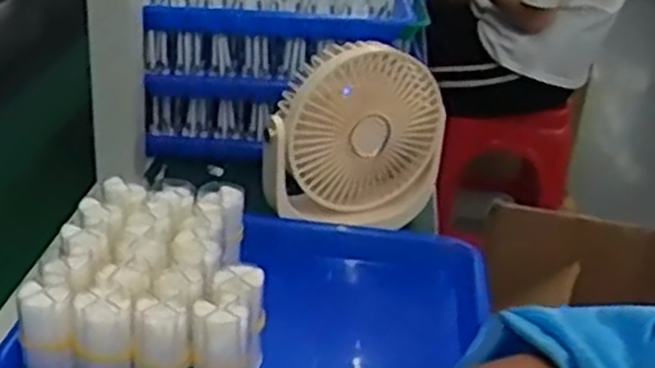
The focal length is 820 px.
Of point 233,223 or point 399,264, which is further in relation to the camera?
point 399,264

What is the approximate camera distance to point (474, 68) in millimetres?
1896

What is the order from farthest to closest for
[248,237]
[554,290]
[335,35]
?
[554,290], [335,35], [248,237]

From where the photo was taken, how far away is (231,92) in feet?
2.75

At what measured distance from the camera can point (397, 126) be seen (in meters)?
0.75

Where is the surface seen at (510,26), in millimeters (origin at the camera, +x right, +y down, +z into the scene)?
(394, -340, 1819)

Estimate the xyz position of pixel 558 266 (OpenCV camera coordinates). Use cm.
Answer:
(26.0, 9.3, 94.8)

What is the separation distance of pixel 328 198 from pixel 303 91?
117mm

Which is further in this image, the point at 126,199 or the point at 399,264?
the point at 399,264

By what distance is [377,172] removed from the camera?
2.547 ft

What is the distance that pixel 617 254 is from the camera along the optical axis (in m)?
0.93

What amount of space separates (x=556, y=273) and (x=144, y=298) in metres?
0.58

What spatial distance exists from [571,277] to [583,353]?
59.4cm

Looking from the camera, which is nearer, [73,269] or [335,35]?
[73,269]

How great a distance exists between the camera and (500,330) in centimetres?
38.8

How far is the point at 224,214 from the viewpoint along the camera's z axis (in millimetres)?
630

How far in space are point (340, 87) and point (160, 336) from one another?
27.9 centimetres

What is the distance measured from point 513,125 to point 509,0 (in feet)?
0.95

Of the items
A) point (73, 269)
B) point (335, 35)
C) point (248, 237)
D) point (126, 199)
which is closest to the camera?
point (73, 269)

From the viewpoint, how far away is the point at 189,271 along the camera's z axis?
1.810 ft

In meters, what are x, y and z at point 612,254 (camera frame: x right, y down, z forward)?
(0.313, 0.078, 0.930)

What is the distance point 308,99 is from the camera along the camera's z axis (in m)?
0.68

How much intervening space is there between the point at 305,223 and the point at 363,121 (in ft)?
0.33
